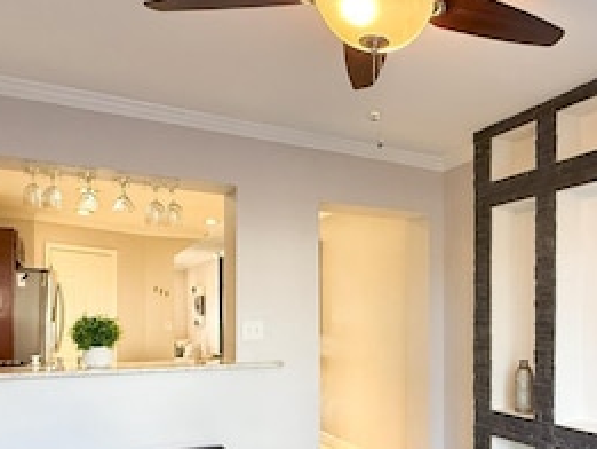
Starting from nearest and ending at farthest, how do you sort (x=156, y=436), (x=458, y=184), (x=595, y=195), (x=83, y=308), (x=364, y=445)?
(x=595, y=195)
(x=156, y=436)
(x=458, y=184)
(x=364, y=445)
(x=83, y=308)

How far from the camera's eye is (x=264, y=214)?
3948 millimetres

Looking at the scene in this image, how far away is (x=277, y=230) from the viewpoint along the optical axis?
397 cm

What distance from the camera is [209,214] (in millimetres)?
5883

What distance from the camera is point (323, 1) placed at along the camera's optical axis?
1.69 metres

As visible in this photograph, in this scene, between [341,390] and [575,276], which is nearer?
[575,276]

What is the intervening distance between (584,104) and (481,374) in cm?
164

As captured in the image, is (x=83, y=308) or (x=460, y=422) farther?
(x=83, y=308)

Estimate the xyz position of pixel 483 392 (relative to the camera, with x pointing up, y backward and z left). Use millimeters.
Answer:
(-1010, -3460, -1109)

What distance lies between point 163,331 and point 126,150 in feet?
14.3

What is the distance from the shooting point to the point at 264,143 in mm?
4014

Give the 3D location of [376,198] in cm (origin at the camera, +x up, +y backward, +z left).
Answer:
(16, -424, -56)

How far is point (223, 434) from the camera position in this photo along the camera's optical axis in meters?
3.73

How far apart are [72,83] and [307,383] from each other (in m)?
2.04

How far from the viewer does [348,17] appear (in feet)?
5.42

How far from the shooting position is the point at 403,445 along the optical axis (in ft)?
15.1

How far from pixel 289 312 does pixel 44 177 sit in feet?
5.05

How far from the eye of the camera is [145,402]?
362 cm

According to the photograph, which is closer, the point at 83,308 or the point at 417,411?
the point at 417,411

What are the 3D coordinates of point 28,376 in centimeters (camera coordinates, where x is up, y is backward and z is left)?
(-80, -347, 129)

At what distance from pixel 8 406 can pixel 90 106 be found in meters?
1.58

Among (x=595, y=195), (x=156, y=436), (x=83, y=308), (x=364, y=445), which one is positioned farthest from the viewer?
(x=83, y=308)

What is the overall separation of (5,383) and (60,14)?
179 centimetres
